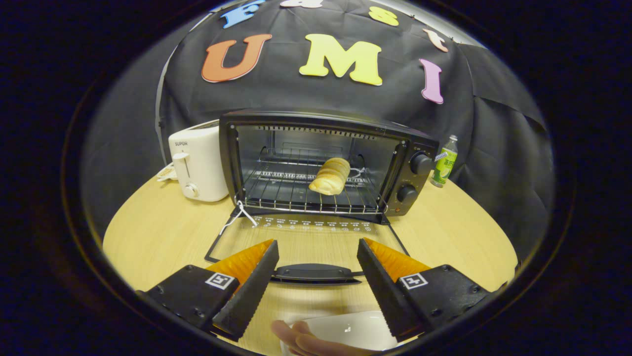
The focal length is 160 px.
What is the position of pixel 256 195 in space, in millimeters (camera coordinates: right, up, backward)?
(-110, -21, -263)

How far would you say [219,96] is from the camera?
450 millimetres

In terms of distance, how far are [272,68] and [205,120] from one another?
1.166ft

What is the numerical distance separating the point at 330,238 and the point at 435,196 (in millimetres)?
372

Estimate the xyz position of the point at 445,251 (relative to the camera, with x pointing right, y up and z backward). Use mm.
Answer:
(249, -153, -218)

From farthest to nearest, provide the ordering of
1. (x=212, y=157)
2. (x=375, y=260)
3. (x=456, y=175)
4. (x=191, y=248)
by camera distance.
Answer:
(x=456, y=175) > (x=212, y=157) > (x=191, y=248) > (x=375, y=260)

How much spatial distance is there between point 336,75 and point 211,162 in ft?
1.882

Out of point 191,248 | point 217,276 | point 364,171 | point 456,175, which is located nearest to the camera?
point 217,276

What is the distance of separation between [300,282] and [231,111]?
645 millimetres

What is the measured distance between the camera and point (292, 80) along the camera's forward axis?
482 millimetres

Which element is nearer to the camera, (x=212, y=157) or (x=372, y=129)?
(x=372, y=129)

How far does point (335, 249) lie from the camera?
0.755ft

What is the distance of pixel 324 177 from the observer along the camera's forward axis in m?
0.228

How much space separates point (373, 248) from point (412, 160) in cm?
16.3

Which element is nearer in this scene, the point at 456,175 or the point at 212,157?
the point at 212,157

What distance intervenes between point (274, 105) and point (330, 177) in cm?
46.5

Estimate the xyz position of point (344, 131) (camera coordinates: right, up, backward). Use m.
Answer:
(0.031, 0.076, -0.189)

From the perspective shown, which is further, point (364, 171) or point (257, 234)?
point (364, 171)

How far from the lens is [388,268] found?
8.9 centimetres

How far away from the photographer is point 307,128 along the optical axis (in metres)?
0.186

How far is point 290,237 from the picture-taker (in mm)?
243

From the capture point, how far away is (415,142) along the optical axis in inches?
7.73

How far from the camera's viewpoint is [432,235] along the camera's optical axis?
262 mm
